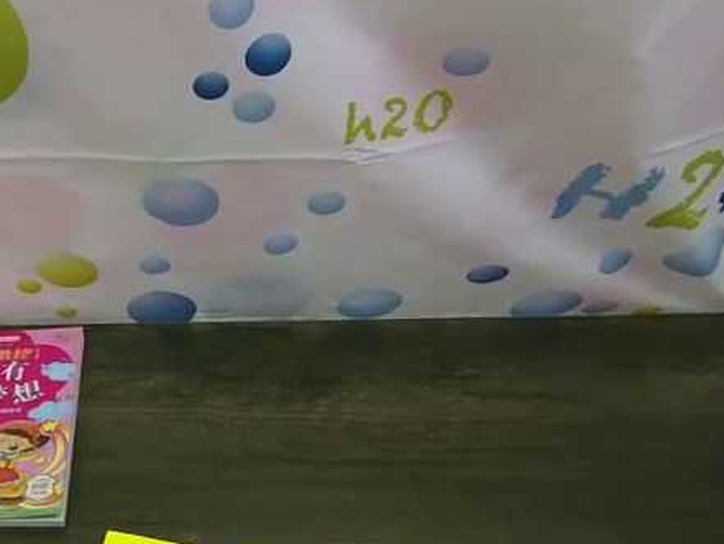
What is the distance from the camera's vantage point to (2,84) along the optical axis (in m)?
0.470

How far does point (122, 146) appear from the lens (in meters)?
0.526

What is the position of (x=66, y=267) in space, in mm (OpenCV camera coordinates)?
(-254, -8, 649)

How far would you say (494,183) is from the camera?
2.159 feet

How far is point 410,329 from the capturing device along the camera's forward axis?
793mm

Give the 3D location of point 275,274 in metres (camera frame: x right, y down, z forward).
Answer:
(-0.074, 0.002, 0.695)

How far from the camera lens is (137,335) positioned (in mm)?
730

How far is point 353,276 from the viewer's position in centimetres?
71.7

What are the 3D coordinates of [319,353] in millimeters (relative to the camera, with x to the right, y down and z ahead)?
(-38, 84, 749)

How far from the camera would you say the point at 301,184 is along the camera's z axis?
0.599 metres

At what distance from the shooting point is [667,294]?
831 millimetres

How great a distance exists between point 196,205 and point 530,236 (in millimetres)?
283

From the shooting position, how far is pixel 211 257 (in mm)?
667
